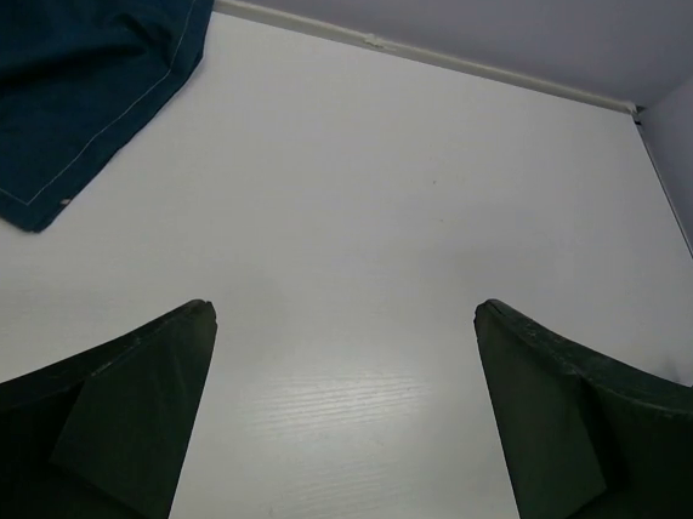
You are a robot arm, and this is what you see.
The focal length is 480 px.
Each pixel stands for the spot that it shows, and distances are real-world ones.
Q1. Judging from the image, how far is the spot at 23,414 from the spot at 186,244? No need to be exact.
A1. I get 35 cm.

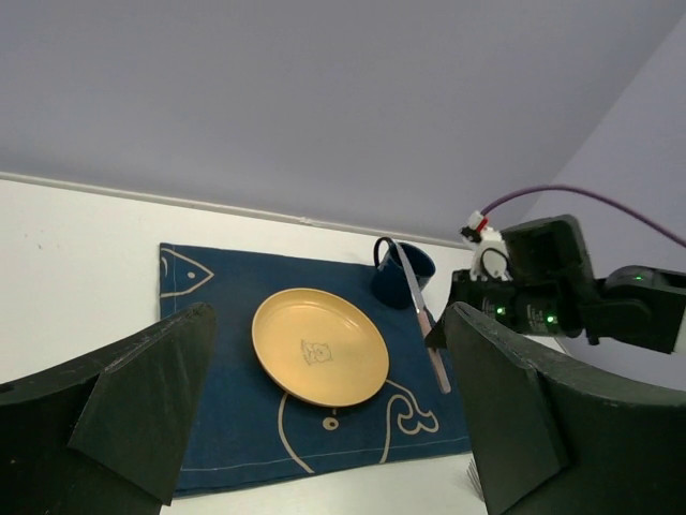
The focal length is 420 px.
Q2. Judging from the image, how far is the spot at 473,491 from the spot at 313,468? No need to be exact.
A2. I get 21 cm.

